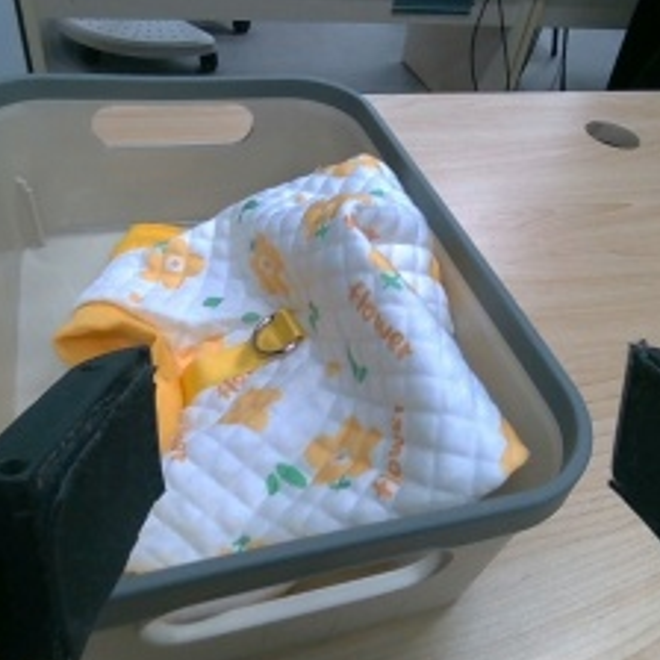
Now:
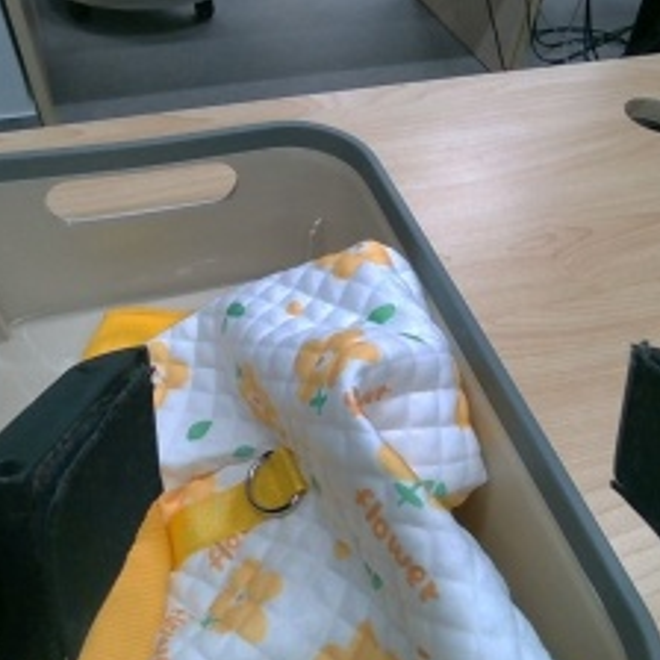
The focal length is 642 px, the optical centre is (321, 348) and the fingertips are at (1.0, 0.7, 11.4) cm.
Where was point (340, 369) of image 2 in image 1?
[341, 205]
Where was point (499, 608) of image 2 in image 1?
[458, 364]
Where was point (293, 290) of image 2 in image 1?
[299, 190]
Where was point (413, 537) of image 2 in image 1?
[394, 312]
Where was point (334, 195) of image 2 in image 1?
[334, 143]
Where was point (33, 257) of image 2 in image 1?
[74, 174]
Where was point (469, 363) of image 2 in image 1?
[442, 242]
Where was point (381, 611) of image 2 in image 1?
[365, 400]
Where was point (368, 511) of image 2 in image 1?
[359, 301]
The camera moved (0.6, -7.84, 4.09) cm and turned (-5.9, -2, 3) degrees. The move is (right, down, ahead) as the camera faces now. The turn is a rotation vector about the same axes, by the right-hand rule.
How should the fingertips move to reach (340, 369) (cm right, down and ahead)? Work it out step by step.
In image 1: (341, 205)
Lens distortion: small
Without the rotation = (341, 205) rotated by (5.9, 2, -3) degrees = (355, 132)
Shift in y = 132 - 369 = -237 px
Pixels from centre = 132 - 348 = -216 px
Depth = (focal length · move down - pixels from centre · move ahead) / shift = (642 · (-7.84) - (-216) · 4.09) / (-237) = (-5033.28 - (-883.44)) / (-237) = -4149.84 / (-237) = 17.5 cm
Right of the camera = (x - centre x) · depth / focal length = (340 - 321) · 17.5 / 642 = 0.5 cm
Down from the camera = (y - centre y) · depth / focal length = (369 - 348) · 17.5 / 642 = 0.6 cm
From the fingertips = (right, down, depth) - fingertips = (0.5, 0.6, 17.5) - (1.0, 0.7, 11.4) = (-0.5, -0.1, 6.1) cm
Between the fingers? no
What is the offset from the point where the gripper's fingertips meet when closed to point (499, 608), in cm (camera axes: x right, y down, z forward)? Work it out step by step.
In image 1: (458, 364)
Lens distortion: small
Without the rotation = (458, 364) rotated by (5.9, 2, -3) degrees = (481, 290)
Shift in y = 290 - 608 = -318 px
Pixels from centre = 290 - 348 = -58 px
Depth = (focal length · move down - pixels from centre · move ahead) / shift = (642 · (-7.84) - (-58) · 4.09) / (-318) = (-5033.28 - (-237.22)) / (-318) = -4796.06 / (-318) = 15.1 cm
Right of the camera = (x - centre x) · depth / focal length = (499 - 321) · 15.1 / 642 = 4.2 cm
Down from the camera = (y - centre y) · depth / focal length = (608 - 348) · 15.1 / 642 = 6.1 cm
From the fingertips = (right, down, depth) - fingertips = (4.2, 6.1, 15.1) - (1.0, 0.7, 11.4) = (3.2, 5.4, 3.7) cm
Between the fingers? no
